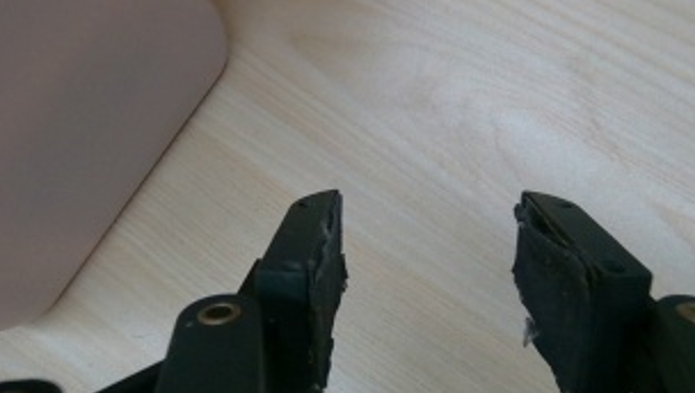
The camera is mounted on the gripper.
Q: Does the camera see the spot at (334, 387) from a shorter distance than the spot at (108, 60)? Reply YES or NO.
A: NO.
Q: Does the camera see the spot at (609, 302) from a shorter distance than the spot at (465, 323)? Reply YES or NO.
A: YES.
Q: From where this photo was taken, how far away is the spot at (366, 14) (cm)? A rough figure will do.
A: 21 centimetres.
Q: Estimate the distance that separates the spot at (609, 302) and the spot at (108, 60). In cm, please. A rough figure will do.
A: 15 centimetres.
Q: I want to know how far the spot at (485, 147) is from the camera. In cm, please. A rough figure will do.
A: 19 centimetres.
Q: What's the depth to the spot at (110, 289) (cm)? A rough figure will do.
A: 20 centimetres.
Q: Q: distance between the spot at (110, 289) and the spot at (485, 147) (cm)? A rough figure will do.
A: 15 centimetres.
